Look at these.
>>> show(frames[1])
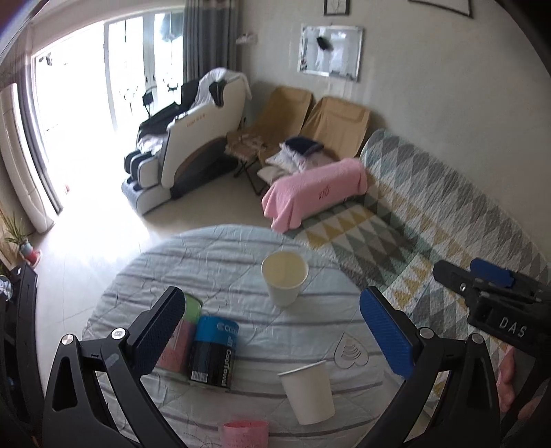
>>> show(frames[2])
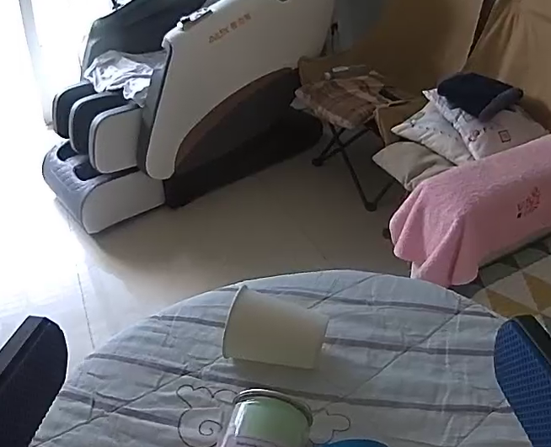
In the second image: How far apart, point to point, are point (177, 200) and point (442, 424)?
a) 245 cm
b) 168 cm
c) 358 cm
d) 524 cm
b)
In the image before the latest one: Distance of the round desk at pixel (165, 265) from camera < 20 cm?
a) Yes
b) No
b)
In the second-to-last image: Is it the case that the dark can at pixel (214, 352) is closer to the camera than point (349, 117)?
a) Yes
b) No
a)
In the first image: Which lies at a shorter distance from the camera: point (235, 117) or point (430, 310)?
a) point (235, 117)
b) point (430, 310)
b)
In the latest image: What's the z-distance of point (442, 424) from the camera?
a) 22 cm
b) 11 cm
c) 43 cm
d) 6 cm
c)
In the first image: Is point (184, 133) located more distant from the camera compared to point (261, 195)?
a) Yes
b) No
b)
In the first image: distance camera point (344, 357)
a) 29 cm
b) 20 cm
a)
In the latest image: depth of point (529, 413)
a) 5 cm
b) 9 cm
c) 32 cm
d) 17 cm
b)
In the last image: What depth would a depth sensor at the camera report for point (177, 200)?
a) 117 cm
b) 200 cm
b)
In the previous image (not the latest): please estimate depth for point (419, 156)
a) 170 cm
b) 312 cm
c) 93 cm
c)
